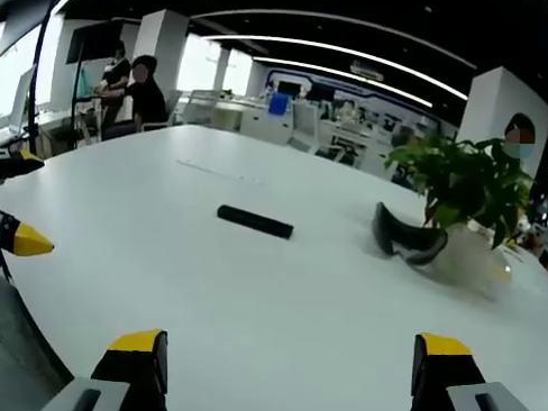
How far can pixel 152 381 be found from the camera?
0.061 metres

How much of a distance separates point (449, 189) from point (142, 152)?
0.899 meters

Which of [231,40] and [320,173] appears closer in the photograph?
[320,173]

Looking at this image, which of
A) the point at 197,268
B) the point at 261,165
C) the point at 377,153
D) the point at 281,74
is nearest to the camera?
the point at 197,268

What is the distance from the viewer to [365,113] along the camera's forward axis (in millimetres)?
4607

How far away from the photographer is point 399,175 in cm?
244.1

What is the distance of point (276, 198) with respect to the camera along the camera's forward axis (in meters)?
0.579

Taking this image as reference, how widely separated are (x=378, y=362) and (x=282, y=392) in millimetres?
125

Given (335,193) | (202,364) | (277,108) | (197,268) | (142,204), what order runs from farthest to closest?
(277,108) > (335,193) > (142,204) > (197,268) > (202,364)

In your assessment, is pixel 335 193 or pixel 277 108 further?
pixel 277 108

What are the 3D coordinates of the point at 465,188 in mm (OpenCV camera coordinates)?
(364, -40, 344)

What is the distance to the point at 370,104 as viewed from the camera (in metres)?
4.641

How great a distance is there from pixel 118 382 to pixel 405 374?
29.4 cm

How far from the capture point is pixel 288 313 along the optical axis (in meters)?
0.273

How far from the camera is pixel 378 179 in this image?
1.025m

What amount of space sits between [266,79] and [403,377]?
5.930m

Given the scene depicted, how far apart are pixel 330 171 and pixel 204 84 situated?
14.833 feet

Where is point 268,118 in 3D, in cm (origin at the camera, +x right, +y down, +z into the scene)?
(-6.6, -99.0, 256.9)

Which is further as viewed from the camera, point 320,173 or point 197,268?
point 320,173

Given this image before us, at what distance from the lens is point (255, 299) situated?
285 millimetres

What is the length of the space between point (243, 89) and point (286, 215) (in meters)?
5.341

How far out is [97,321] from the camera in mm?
189

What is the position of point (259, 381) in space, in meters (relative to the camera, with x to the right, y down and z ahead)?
(-0.017, 0.171, 0.185)
